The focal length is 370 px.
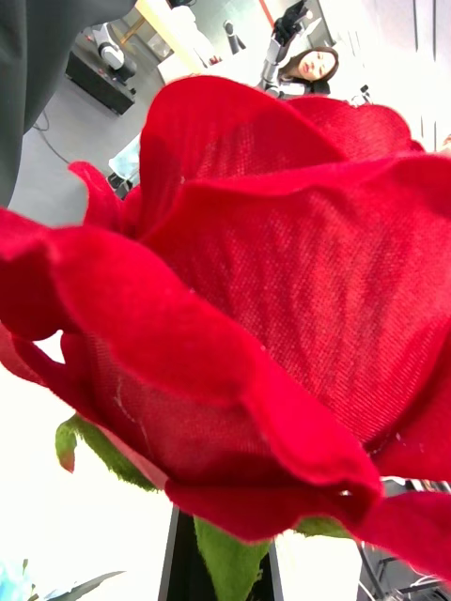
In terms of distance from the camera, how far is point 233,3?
335.0cm

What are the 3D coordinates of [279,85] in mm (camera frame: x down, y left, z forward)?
(-1240, -322, 2105)

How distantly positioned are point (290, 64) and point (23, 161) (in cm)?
154.3

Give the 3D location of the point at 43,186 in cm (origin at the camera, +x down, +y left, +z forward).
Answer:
(-59.5, 93.4, 190.0)

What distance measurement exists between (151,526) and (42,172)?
1982 millimetres

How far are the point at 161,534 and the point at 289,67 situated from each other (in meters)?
2.322

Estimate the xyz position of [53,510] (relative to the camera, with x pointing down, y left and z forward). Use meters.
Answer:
(0.217, 0.176, 0.377)

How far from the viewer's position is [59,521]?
0.377m

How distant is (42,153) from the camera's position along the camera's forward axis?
2.035m

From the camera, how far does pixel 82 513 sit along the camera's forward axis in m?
0.400

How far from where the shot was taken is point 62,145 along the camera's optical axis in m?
2.241

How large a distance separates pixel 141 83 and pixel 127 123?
1319 millimetres

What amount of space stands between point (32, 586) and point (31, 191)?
1.839 meters

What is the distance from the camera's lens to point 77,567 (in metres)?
0.367

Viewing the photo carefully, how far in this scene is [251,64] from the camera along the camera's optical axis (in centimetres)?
206.6

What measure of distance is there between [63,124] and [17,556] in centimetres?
262.1

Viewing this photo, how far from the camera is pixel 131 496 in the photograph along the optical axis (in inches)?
18.22

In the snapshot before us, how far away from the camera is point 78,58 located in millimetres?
2678
